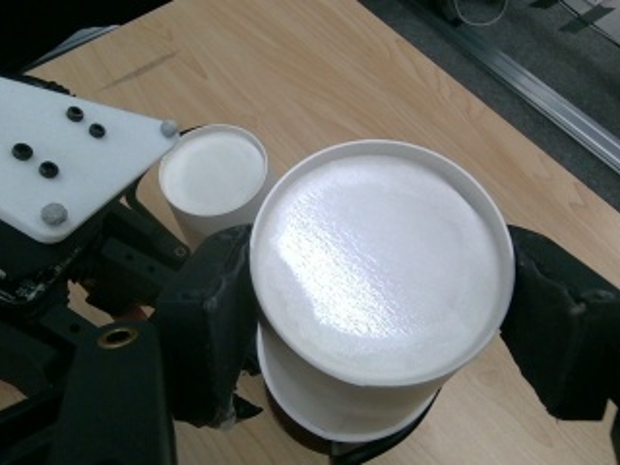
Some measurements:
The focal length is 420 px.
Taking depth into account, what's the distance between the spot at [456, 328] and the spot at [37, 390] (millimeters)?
Around 148 mm
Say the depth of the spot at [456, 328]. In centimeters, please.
Around 8 cm
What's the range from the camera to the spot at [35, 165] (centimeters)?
Around 13 cm
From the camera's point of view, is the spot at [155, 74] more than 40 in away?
No
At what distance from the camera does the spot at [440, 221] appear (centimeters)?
Around 9 cm
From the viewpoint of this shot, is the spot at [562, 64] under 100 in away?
Yes
